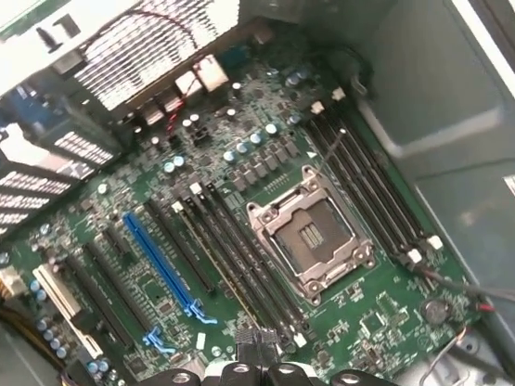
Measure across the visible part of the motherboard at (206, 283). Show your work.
Real size: about 30.9 cm
Endpoints: (86, 368), (387, 157)
Size in the image = sqrt((387 - 86)^2 + (368 - 157)^2) = 368 px
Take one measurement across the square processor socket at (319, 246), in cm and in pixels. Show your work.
Real size: about 8.5 cm
Endpoints: (283, 193), (340, 277)
Size in the image = sqrt((340 - 283)^2 + (277 - 193)^2) = 102 px
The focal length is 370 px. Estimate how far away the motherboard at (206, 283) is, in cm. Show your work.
Distance = focal length * real size / size in the image = 370 * 30.9 / 368 = 31.1 cm
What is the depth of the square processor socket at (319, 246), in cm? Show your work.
Distance = focal length * real size / size in the image = 370 * 8.5 / 102 = 30.8 cm
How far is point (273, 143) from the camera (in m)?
0.307
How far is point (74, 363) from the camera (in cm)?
29.8
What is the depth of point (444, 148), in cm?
24.4
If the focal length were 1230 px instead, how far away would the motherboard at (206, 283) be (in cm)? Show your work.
Distance = focal length * real size / size in the image = 1230 * 30.9 / 368 = 103.3 cm
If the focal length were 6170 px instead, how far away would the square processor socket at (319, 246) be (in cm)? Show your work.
Distance = focal length * real size / size in the image = 6170 * 8.5 / 102 = 514.2 cm
